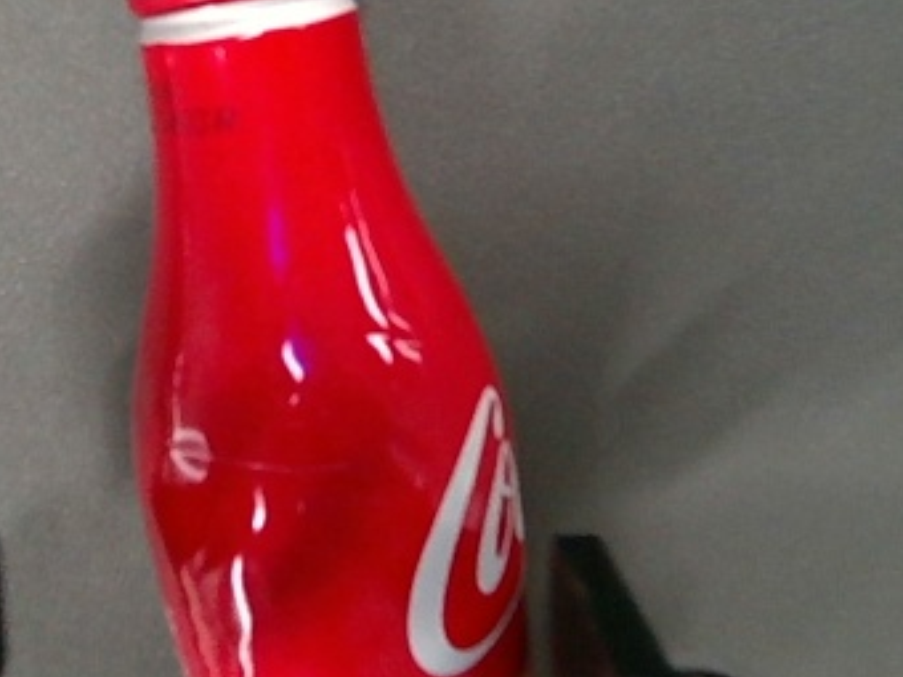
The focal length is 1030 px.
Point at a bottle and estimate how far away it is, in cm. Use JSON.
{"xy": [325, 455], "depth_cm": 11.6}
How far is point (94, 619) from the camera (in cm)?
17.8
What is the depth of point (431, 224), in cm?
16.0
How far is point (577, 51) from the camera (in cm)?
15.4
